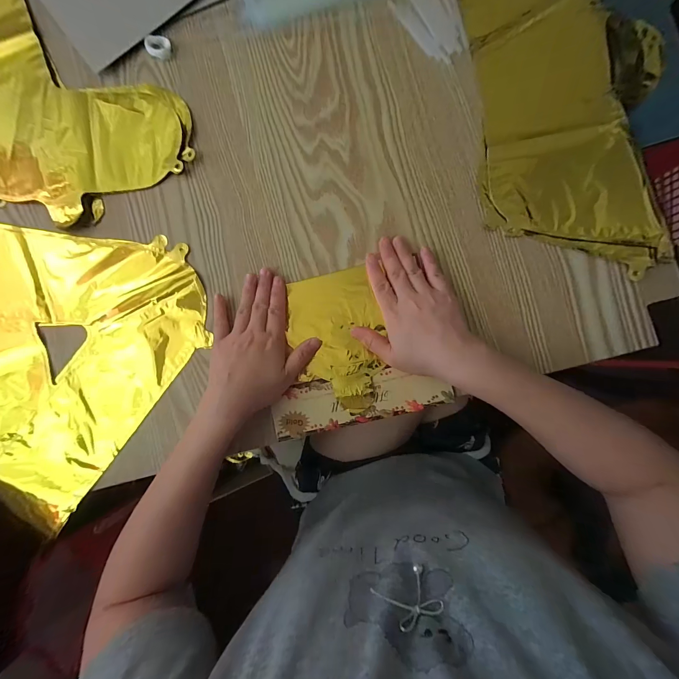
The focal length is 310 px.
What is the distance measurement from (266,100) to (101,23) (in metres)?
0.21

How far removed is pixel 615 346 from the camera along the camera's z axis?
1.050ft

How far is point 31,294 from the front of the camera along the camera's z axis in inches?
14.17

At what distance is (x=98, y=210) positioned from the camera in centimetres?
35.7

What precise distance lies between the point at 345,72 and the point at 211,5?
0.18 meters

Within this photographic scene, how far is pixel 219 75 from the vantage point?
0.36m

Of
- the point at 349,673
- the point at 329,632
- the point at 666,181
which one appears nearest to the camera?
the point at 349,673

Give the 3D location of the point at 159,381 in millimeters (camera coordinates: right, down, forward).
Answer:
(-200, 47, 346)

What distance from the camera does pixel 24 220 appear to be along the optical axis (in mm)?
361

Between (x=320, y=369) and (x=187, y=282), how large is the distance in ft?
0.58

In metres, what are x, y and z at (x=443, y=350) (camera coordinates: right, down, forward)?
(0.097, 0.010, 0.293)

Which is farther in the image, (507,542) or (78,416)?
(78,416)

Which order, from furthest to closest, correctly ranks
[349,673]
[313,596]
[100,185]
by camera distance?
[100,185]
[313,596]
[349,673]

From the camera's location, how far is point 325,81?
1.158ft

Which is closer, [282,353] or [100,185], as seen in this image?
[282,353]

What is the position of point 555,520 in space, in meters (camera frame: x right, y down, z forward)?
(0.460, 0.386, 0.665)

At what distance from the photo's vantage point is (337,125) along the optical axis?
34.9 cm

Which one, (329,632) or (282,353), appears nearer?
(329,632)

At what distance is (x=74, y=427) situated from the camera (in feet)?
1.13

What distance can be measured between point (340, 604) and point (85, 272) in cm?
41.0

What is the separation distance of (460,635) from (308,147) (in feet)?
1.44

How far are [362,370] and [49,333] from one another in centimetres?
35.6

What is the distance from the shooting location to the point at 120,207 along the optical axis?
0.36 metres
